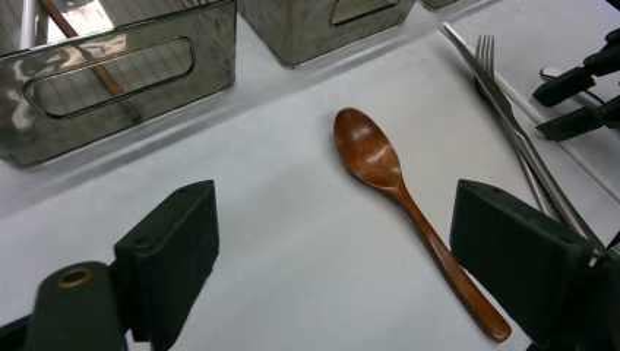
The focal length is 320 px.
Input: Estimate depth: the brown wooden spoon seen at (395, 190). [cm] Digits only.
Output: 22.1
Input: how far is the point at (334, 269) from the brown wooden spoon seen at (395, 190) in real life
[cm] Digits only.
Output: 6.9
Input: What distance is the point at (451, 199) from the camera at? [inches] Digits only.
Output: 9.5
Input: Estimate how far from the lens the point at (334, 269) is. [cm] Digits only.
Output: 20.1
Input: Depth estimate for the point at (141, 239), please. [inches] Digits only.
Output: 2.7
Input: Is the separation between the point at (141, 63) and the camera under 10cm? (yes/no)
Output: no
